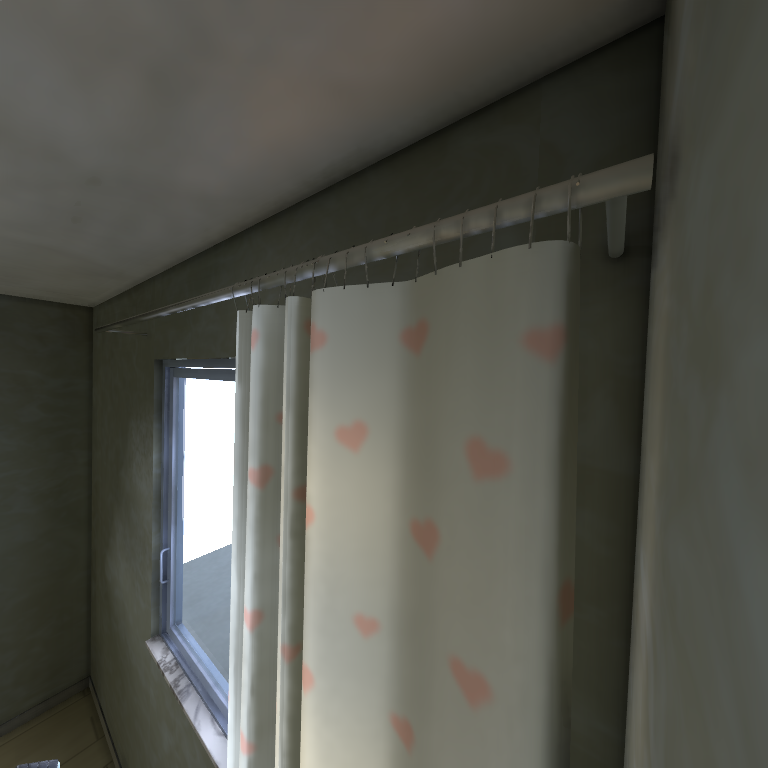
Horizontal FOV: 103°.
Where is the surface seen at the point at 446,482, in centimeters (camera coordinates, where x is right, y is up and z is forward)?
(6.1, -9.7, 29.9)

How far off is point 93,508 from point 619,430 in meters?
2.844

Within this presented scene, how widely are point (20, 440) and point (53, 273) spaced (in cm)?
118.2

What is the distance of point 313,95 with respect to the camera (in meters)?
0.426

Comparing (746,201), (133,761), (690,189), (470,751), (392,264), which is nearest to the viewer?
(746,201)

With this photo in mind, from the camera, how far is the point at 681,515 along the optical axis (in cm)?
13.2

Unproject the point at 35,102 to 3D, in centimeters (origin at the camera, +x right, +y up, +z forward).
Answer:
(-51.8, 41.8, 45.2)

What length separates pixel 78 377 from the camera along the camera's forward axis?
1.960m

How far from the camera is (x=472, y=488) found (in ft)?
0.907

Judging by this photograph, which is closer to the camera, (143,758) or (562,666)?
(562,666)

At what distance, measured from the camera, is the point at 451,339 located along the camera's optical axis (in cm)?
29.5

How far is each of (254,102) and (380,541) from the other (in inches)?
24.71

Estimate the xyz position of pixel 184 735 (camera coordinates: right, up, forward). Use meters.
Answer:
(-0.717, -1.263, 1.094)

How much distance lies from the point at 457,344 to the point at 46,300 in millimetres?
2653

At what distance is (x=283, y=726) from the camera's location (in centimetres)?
45.0

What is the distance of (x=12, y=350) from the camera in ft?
5.713

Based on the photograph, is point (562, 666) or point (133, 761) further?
point (133, 761)

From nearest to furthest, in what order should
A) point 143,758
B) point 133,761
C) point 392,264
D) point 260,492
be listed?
point 260,492 < point 392,264 < point 143,758 < point 133,761

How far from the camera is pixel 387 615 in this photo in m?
0.362

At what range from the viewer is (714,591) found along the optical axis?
0.087 metres

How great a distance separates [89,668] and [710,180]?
11.490 feet

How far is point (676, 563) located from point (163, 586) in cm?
179.2

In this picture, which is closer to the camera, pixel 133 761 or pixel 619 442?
pixel 619 442
